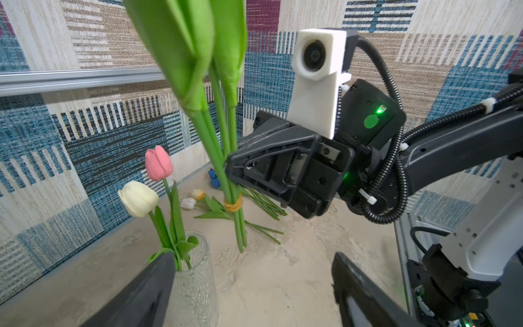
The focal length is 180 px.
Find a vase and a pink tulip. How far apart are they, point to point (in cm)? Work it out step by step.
Vase: pixel (193, 301), depth ≈ 27.3 cm
Pink tulip: pixel (158, 166), depth ≈ 25.4 cm
Difference in the image plane ≈ 19.4 cm
Depth difference = 27.3 − 25.4 = 1.9 cm
Straight-line distance = √(difference in the image plane² + depth difference²) = √(19.4² + 1.9²) = 19.5 cm
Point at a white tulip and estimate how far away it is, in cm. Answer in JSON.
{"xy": [139, 198], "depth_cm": 22.1}
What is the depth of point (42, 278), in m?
0.414
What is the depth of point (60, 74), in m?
0.335
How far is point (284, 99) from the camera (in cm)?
70.9
